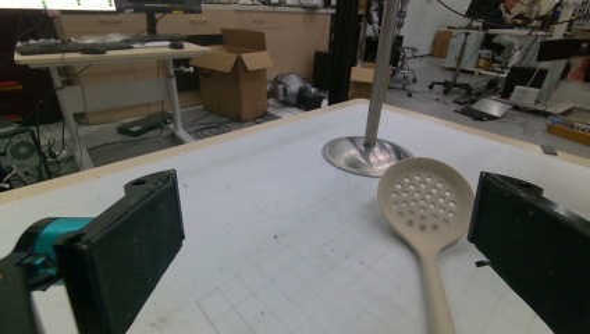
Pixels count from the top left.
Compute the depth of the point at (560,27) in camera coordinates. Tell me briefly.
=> Roughly 3.587 meters from the viewpoint.
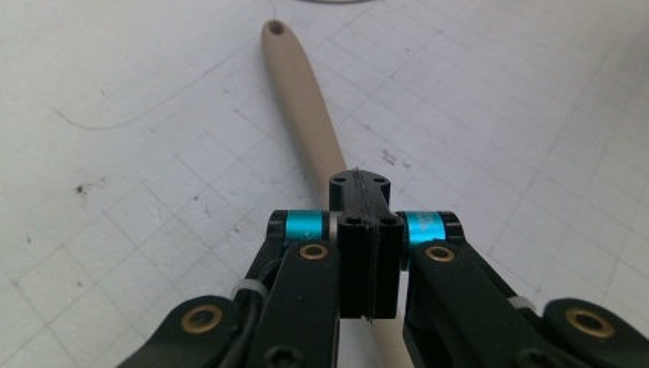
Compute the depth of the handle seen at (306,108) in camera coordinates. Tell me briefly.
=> Roughly 0.171 meters from the viewpoint.
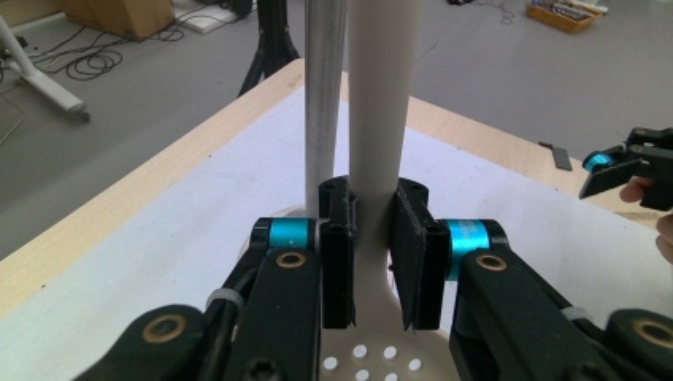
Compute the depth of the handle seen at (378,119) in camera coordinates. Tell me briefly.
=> Roughly 0.085 meters from the viewpoint.
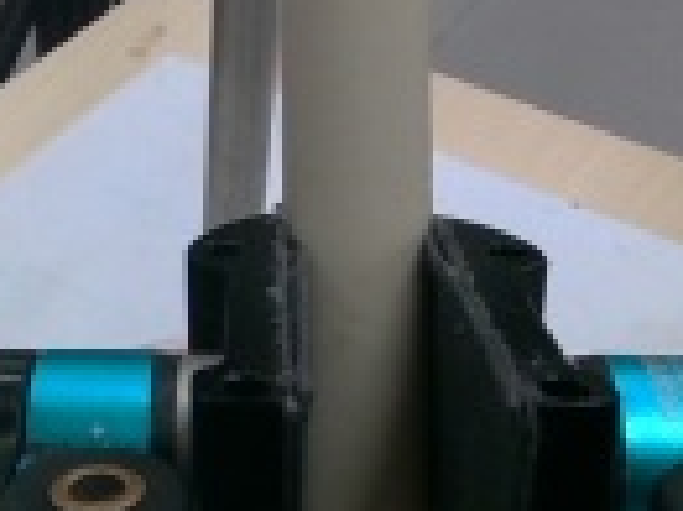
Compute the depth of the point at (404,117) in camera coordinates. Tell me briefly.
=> Roughly 0.101 meters from the viewpoint.
